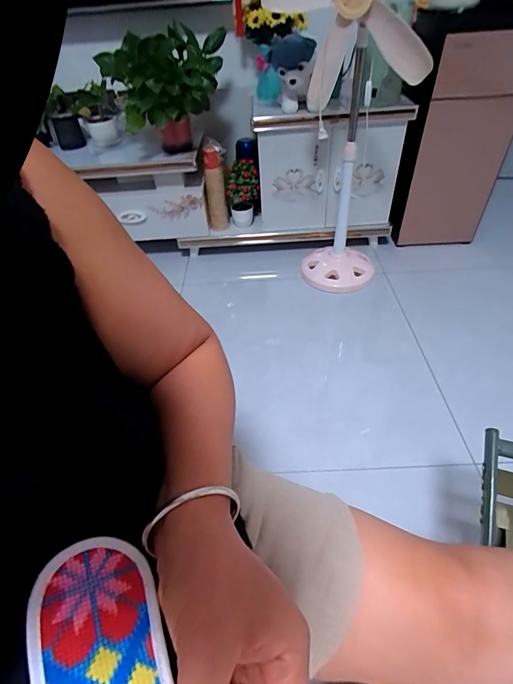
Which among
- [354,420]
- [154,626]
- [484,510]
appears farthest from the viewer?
[354,420]

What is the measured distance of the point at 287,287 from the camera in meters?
1.50

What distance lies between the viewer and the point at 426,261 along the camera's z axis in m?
1.54

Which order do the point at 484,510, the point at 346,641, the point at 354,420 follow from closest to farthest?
the point at 346,641 → the point at 484,510 → the point at 354,420

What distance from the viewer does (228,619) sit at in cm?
17.6

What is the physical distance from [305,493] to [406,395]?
1002mm

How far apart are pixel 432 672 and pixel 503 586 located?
11.9cm

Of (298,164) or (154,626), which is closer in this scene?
(154,626)

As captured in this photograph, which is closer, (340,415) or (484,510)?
(484,510)

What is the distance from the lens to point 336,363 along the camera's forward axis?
1473mm

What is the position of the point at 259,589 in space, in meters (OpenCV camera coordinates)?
(0.001, 0.131, 0.192)

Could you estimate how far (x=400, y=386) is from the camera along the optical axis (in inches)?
53.00

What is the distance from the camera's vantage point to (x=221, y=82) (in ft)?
4.62

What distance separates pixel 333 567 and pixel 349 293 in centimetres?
106.3

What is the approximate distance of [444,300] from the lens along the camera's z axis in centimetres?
152.3

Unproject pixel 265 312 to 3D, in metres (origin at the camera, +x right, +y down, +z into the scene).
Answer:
(0.039, -0.126, 1.578)

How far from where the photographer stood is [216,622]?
17.5cm

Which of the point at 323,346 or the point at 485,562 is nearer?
the point at 485,562

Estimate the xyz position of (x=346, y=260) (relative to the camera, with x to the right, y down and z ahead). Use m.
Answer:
(0.339, -0.306, 1.369)

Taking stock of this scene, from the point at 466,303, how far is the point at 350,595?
1.42 metres

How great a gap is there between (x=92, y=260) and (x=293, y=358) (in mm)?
1365

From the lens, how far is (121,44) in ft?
3.80

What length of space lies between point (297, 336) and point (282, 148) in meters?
0.71
